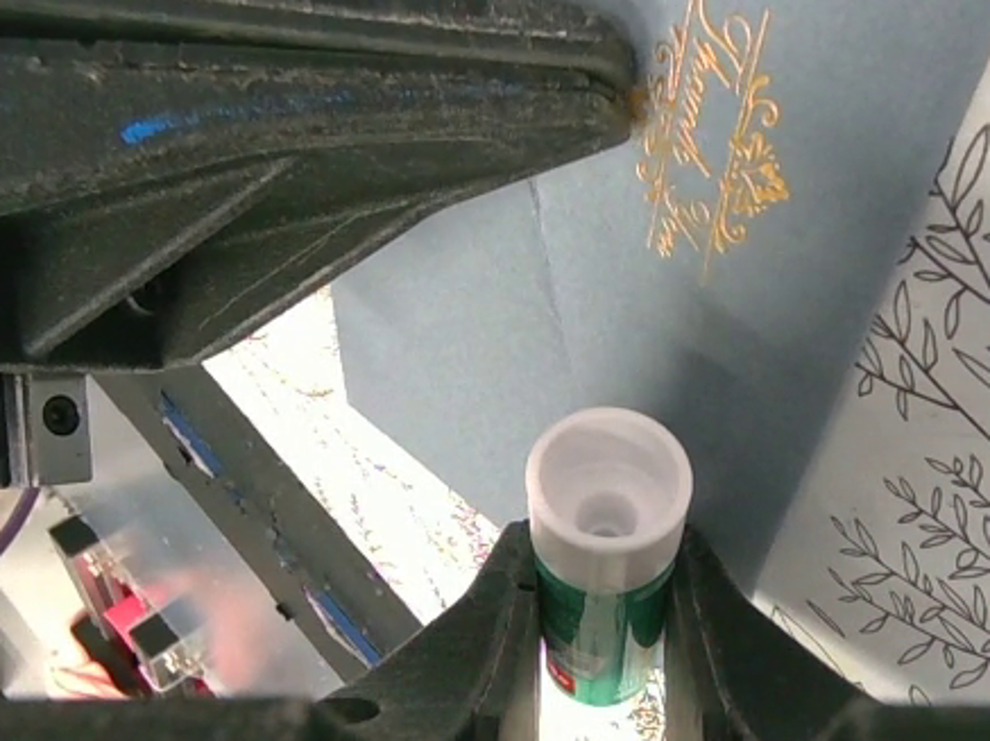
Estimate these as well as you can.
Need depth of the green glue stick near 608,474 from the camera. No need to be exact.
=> 11 centimetres
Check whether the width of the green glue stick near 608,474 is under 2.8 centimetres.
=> yep
